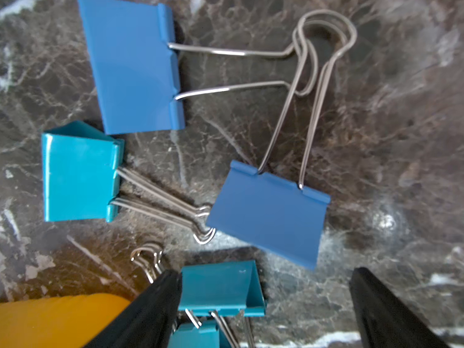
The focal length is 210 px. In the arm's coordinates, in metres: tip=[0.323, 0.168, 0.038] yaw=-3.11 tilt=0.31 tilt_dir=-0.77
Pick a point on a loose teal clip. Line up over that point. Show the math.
Loose teal clip: pixel (221, 286)
Where the gripper would land: (273, 246)
Error right in the picture: about -0.027 m
Error up in the picture: about -0.019 m
Picture right, in the arm's axes = (cos(yaw), sin(yaw)) = (cos(-3.11), sin(-3.11)) = (-1.000, -0.032)
Picture up, in the arm's axes = (-sin(yaw), cos(yaw)) = (0.032, -1.000)
Move = error right * picture right + error up * picture up = -0.027 * (-1.000, -0.032) + (-0.019) * (0.032, -1.000) = (0.026, 0.020) m
Target = tip + move = (0.323, 0.168) + (0.026, 0.020) = (0.349, 0.188) m
Length of the move = sqrt(0.026^2 + 0.020^2) = 0.033 m
Already lined up (within 0.02 m)? 0.033 >= 0.02, so no
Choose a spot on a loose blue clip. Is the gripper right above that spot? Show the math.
Loose blue clip: pixel (270, 214)
Where the gripper would land: (273, 246)
Error right in the picture: about 0.001 m
Error up in the picture: about 0.028 m
Picture right, in the arm's axes = (cos(yaw), sin(yaw)) = (cos(-3.11), sin(-3.11)) = (-1.000, -0.032)
Picture up, in the arm's axes = (-sin(yaw), cos(yaw)) = (0.032, -1.000)
Move = error right * picture right + error up * picture up = 0.001 * (-1.000, -0.032) + 0.028 * (0.032, -1.000) = (0.000, -0.028) m
Target = tip + move = (0.323, 0.168) + (0.000, -0.028) = (0.323, 0.140) m
Length of the move = sqrt(0.000^2 + (-0.028)^2) = 0.028 m
Lined up (within 0.02 m)? 0.028 >= 0.02, so no
